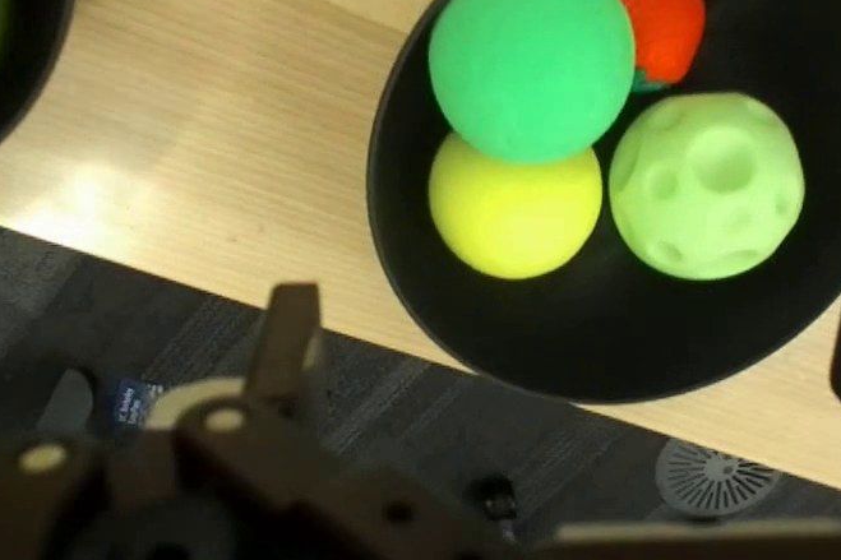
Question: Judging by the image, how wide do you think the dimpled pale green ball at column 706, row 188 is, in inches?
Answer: Around 2.5 inches

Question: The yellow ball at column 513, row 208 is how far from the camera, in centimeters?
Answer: Around 30.3 centimeters

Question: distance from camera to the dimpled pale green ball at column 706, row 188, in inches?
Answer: Around 11.8 inches

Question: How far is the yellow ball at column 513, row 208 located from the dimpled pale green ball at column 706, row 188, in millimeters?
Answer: Around 62 millimeters

